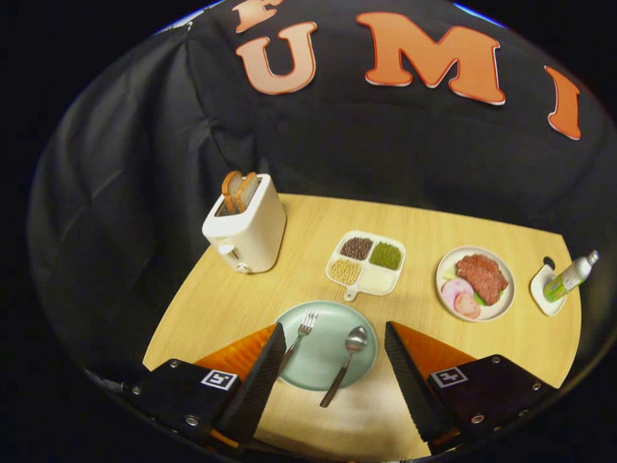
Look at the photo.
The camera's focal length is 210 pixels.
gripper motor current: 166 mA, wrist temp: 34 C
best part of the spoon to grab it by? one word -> Handle
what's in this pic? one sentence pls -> A two-fingered gripper is over a light wood table set with a toaster, a sectioned dish, plates, cutlery and a bottle.
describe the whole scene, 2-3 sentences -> A light wood table stands in front of a black cloth backdrop with large orange letters on it. On the table are a white toaster with bread in it, a four-section white dish, a pale green plate with a fork and spoon, a plate of food, and a white and green bottle on the right. Two black and orange gripper fingers come in from the bottom of the view.
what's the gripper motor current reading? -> The gripper motor current is 166 mA.
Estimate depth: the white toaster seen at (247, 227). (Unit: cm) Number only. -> 39.9
